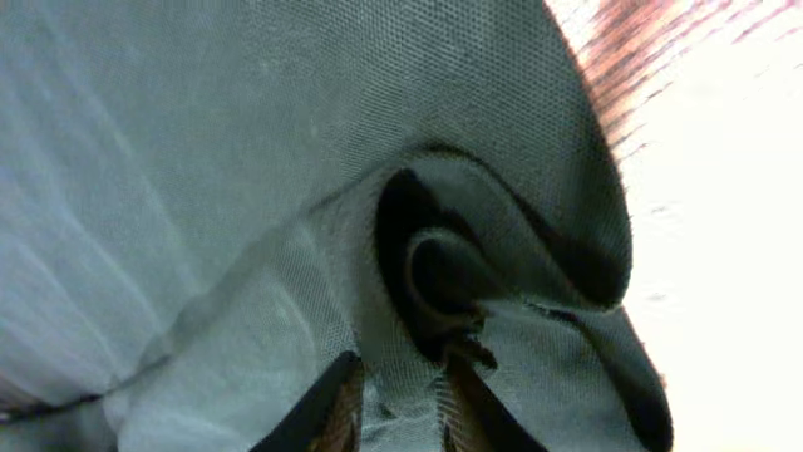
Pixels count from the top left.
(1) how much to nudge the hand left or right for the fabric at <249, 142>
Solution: left by 3.8 cm
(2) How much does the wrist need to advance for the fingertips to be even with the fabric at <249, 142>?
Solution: 3.2 cm
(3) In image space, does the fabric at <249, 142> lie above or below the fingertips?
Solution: above
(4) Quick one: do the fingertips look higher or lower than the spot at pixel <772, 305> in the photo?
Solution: lower
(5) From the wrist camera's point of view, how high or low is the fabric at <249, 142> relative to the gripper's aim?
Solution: up by 4.7 cm
